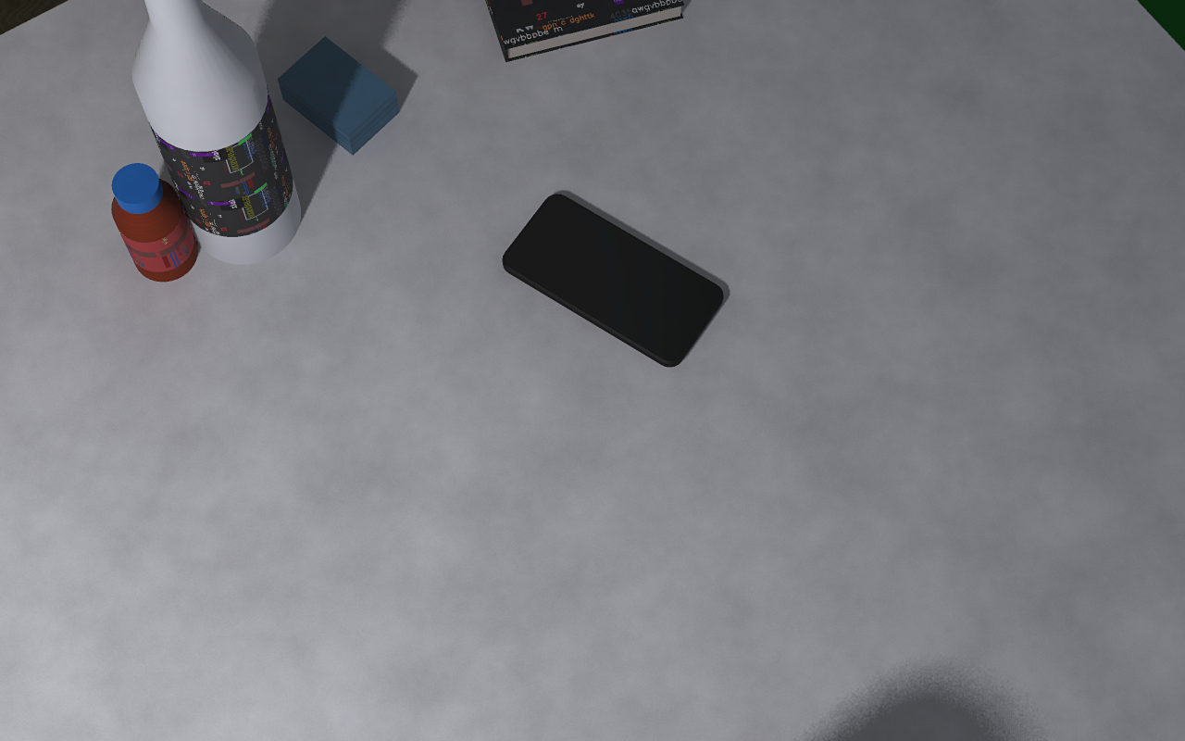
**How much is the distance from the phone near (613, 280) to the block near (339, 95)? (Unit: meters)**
about 0.23 m

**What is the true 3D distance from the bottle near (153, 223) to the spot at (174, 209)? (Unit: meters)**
about 0.02 m

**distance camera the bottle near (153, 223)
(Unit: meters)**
about 1.20 m

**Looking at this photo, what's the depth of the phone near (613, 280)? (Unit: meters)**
about 1.26 m

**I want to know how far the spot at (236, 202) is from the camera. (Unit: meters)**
about 1.20 m

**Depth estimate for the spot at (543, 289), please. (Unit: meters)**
about 1.26 m

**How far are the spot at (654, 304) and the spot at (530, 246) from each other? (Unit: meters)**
about 0.09 m

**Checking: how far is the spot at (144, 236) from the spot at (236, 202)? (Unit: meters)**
about 0.07 m

